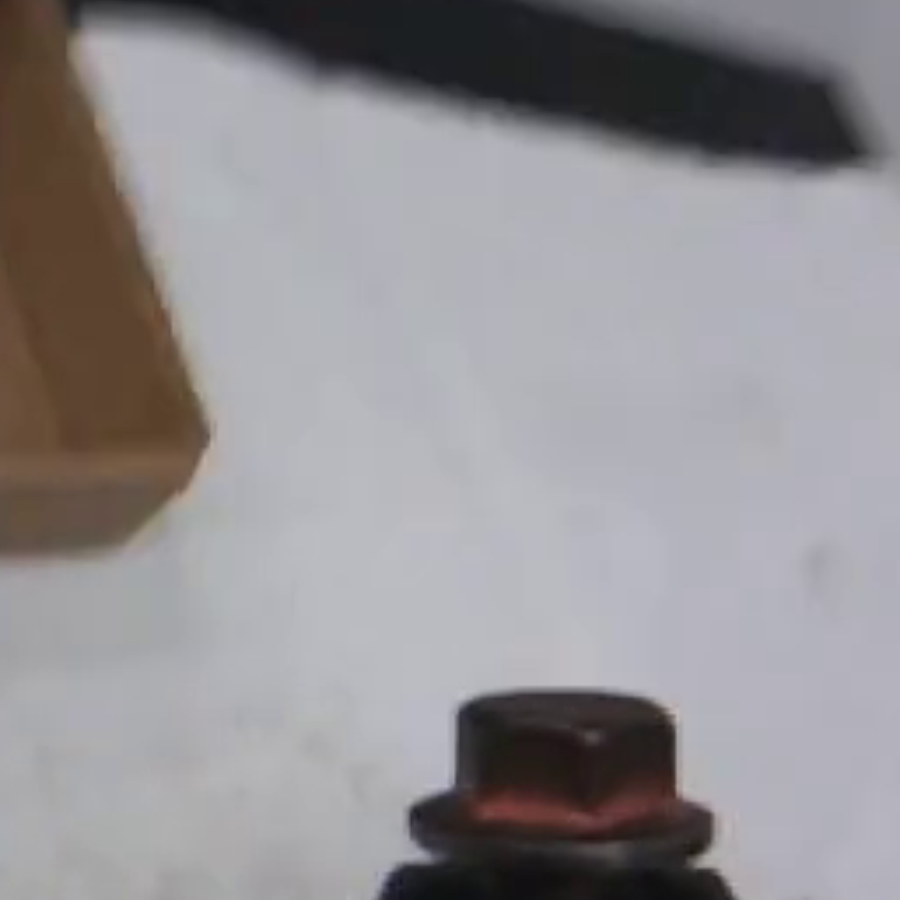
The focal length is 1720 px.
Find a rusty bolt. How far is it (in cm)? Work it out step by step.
Position in the image: (558, 772)
Endpoints: (562, 850), (568, 693)
Size in pixels = sqrt((568 - 562)^2 + (850 - 693)^2) = 157 px
Actual size ≈ 1.0 cm
Depth = focal length * actual size / size in pixels = 1720 * 1.0 / 157 = 11.0 cm
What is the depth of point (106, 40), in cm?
51.8
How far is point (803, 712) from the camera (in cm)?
56.2
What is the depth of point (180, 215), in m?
0.501
